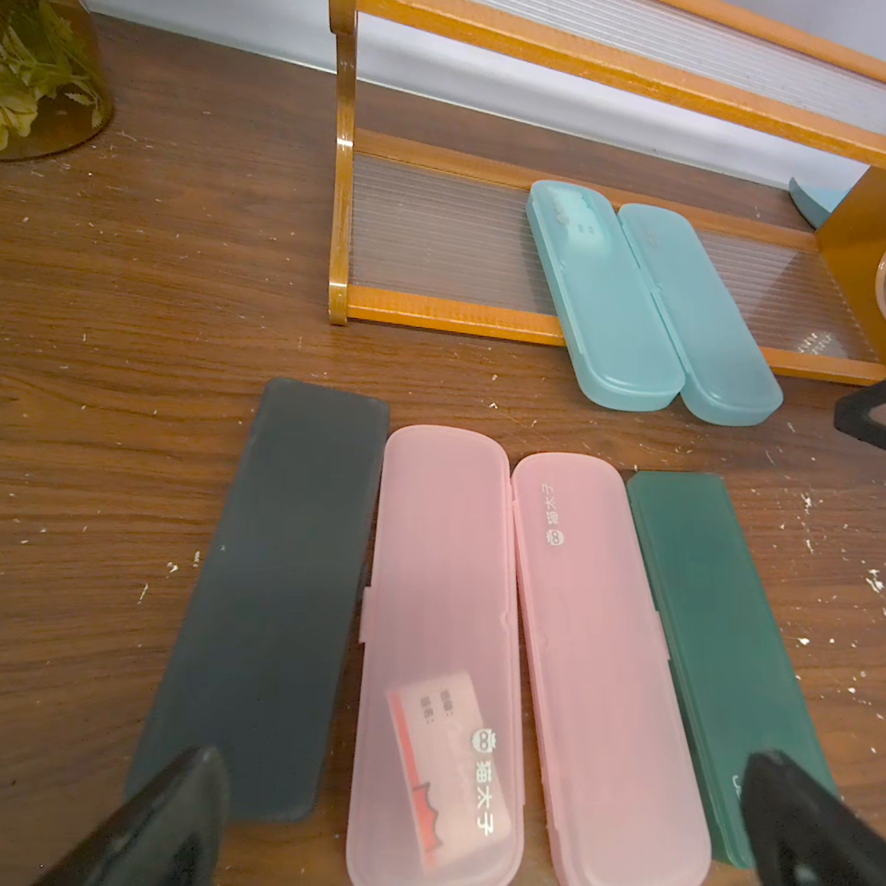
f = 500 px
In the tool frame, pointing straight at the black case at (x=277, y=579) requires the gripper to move down.
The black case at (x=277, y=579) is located 16.3 cm from the end effector's fingertips.
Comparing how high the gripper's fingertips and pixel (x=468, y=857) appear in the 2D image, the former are higher.
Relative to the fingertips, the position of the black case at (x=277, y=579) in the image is higher.
